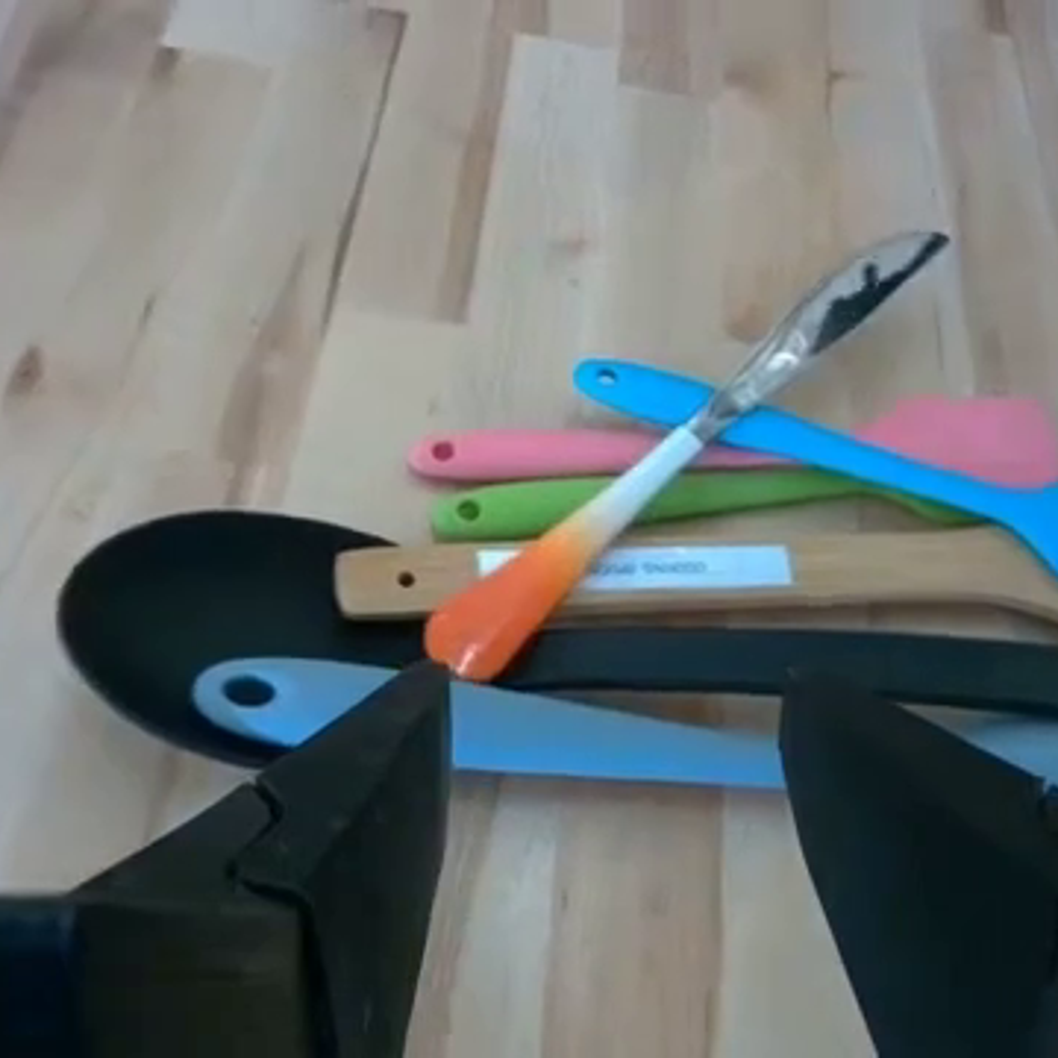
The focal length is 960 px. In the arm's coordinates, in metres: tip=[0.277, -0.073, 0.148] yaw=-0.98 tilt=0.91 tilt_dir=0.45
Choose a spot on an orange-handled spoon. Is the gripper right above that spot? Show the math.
Orange-handled spoon: at (683, 448)
Going straight down, the gripper lands at: (471, 930)
Error right in the image ≈ 0.056 m
Error up in the image ≈ 0.132 m
Image right, in the arm's axes = (cos(yaw), sin(yaw)) = (cos(-0.98), sin(-0.98)) = (0.557, -0.830)
Image up, in the arm's axes = (-sin(yaw), cos(yaw)) = (0.830, 0.557)
Move = error right × image right + error up × image up = 0.056 × (0.557, -0.830) + 0.132 × (0.830, 0.557) = (0.141, 0.027) m
Target = tip + move = (0.277, -0.073) + (0.141, 0.027) = (0.418, -0.046) m
Distance to move = √(0.141² + 0.027²) = 0.144 m
Lined up (within 0.02 m)? 0.144 ≥ 0.02, so no
